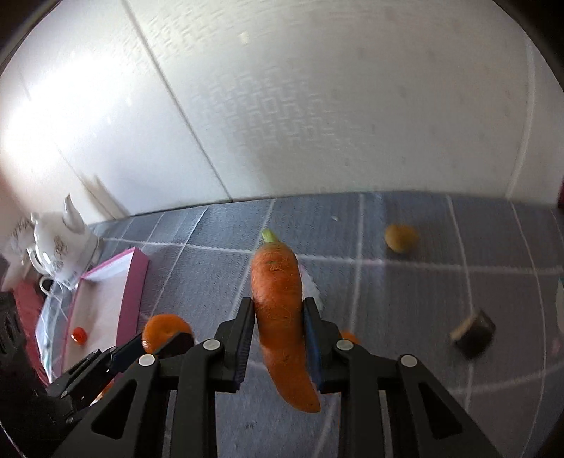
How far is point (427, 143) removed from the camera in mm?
168

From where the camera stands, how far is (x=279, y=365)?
9.5 cm

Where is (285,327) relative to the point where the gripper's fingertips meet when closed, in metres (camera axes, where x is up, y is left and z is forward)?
(-0.004, -0.003, -0.027)

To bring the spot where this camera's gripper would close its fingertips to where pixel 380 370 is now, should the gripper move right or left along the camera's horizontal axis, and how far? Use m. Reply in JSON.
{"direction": "right", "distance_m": 0.035}

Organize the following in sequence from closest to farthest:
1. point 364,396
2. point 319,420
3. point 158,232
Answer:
point 364,396 < point 319,420 < point 158,232

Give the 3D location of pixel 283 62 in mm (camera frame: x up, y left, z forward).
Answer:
(168, -6, 145)

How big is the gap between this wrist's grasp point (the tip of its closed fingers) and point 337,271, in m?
0.076

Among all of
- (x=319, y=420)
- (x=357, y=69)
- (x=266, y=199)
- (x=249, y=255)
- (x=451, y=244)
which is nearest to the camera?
(x=319, y=420)

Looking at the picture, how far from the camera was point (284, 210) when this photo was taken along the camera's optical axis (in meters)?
0.252

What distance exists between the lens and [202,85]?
176 mm

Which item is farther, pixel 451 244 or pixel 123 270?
pixel 123 270

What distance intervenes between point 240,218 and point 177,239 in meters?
0.100

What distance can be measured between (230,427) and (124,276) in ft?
0.891

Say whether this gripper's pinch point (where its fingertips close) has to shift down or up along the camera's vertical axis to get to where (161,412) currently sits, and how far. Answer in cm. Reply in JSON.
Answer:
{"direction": "down", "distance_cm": 2.0}

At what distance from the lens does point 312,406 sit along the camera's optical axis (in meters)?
0.089

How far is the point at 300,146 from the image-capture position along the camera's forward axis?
0.220m

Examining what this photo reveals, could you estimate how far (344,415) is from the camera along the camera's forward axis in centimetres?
4.7

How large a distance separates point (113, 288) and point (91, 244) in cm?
18.0

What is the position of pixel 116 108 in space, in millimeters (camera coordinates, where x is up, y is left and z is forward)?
(198, 232, 198)

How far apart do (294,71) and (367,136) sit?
3.85 inches

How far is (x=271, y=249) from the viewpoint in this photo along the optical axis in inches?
4.97

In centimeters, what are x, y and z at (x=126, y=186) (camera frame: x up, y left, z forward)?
(11.7, 29.6, 33.7)

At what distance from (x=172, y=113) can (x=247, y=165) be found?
123 mm

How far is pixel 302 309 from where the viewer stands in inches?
4.32

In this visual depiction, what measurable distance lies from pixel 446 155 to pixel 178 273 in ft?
1.122

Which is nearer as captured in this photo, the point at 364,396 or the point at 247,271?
the point at 364,396

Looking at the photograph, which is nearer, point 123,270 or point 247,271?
point 247,271
